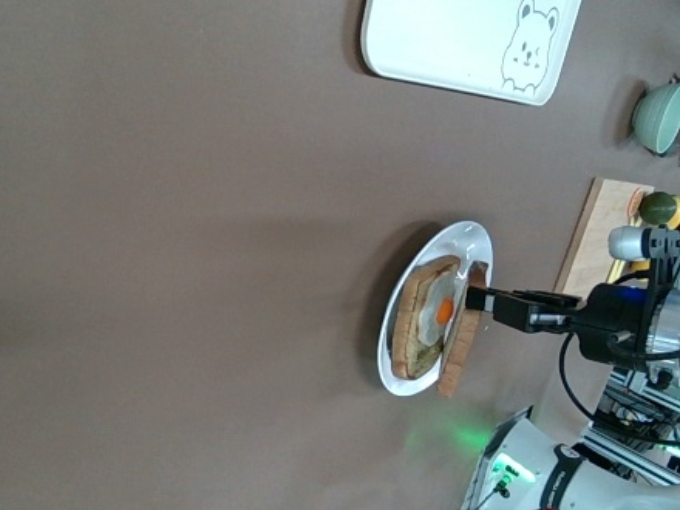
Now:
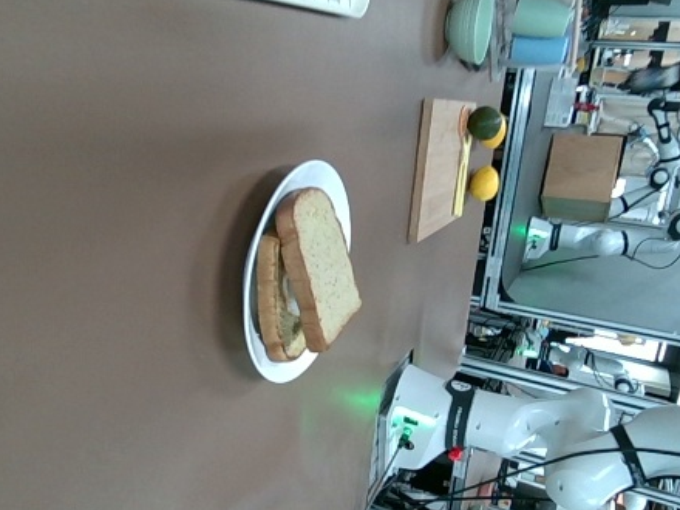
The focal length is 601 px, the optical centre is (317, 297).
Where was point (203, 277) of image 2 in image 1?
[356, 295]
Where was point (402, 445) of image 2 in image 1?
[498, 491]
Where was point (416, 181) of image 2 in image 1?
[570, 251]
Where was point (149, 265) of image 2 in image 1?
[319, 277]
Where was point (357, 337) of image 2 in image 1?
[478, 378]
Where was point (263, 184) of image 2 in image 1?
[422, 232]
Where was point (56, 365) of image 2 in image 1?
[240, 333]
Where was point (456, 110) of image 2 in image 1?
[629, 191]
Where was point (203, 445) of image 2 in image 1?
[323, 426]
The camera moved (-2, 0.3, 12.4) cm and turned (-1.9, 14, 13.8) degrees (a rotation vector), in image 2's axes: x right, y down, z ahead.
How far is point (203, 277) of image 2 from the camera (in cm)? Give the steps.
In image 1: (356, 295)
Lens distortion: small
With the camera's turn undone = (356, 295) rotated by (1.9, -14, -13.8) degrees = (205, 283)
Parallax in y = 283 - 277 = 6 px, too small to triangulate
Estimated depth ≈ 49.9 cm
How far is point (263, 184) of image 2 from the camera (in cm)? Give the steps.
In image 1: (422, 232)
Lens distortion: small
With the camera's turn undone = (422, 232) rotated by (1.9, -14, -13.8) degrees = (255, 207)
Parallax in y = 207 - 184 = 23 px
Pixels from centre = 207 - 297 = -90 px
Depth = (focal length × move down - pixels from centre × move ahead) / parallax = (601 × 0.3 - (-90) × 12.4) / 23 = (180.3 - (-1116)) / 23 = 1296.3 / 23 = 56.4 cm
